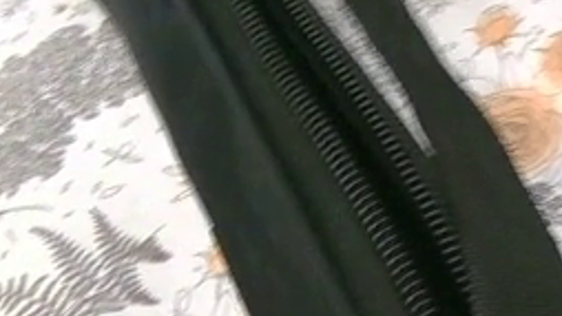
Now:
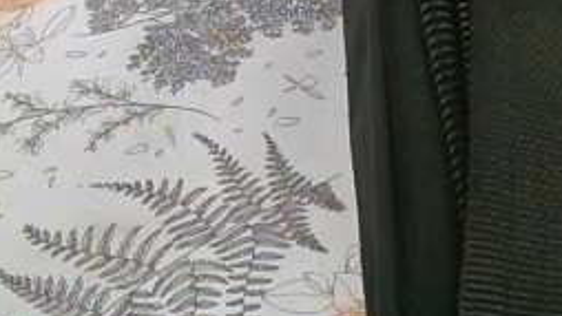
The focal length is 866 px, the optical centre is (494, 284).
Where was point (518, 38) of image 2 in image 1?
moved
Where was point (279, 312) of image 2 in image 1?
out of view
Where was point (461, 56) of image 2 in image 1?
moved
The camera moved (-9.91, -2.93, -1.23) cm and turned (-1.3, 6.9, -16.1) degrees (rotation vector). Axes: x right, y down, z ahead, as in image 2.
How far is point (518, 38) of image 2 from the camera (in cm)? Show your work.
In image 1: it moved, so can't triangulate
Estimated depth ≈ 10.3 cm
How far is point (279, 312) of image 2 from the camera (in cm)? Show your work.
In image 1: out of view, so can't triangulate
Estimated depth ≈ 30.9 cm
